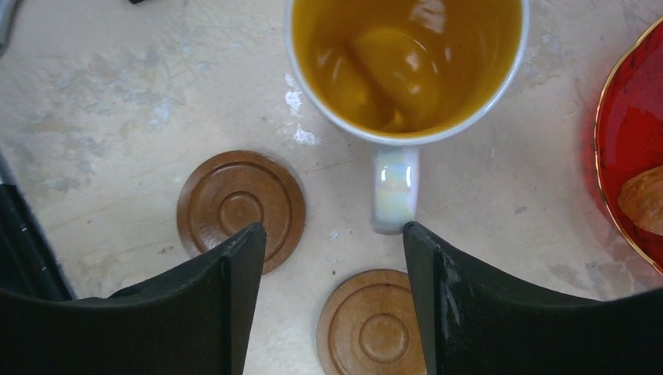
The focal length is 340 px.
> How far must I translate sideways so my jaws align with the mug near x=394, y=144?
Right: 2.2 centimetres
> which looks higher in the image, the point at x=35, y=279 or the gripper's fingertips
The gripper's fingertips
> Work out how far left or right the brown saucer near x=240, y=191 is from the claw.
Left: 8.1 centimetres
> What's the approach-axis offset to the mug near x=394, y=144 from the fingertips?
Around 0.8 centimetres
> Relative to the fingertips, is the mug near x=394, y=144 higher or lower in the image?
Higher
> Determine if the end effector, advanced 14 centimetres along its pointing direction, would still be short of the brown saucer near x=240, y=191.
No
